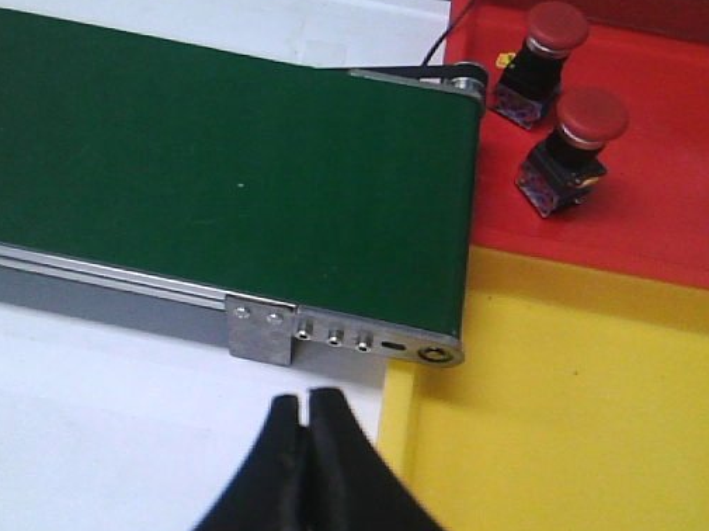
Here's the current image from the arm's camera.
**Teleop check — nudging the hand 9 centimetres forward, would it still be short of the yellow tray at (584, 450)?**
yes

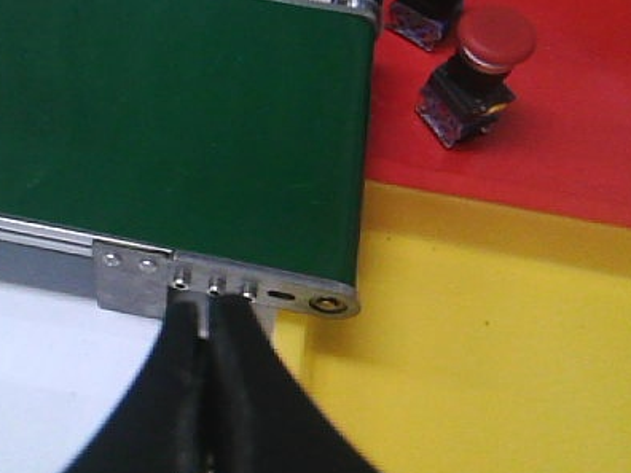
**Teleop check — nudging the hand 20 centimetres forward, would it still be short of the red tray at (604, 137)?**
yes

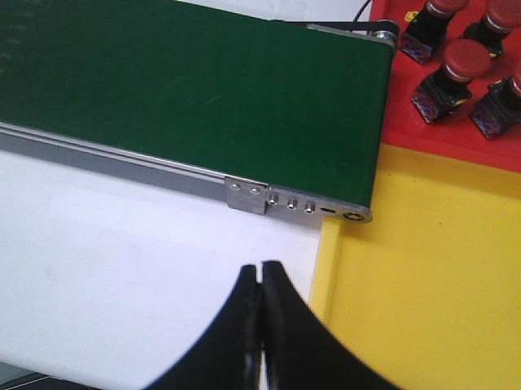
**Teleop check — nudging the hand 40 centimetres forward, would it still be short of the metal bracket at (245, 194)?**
no

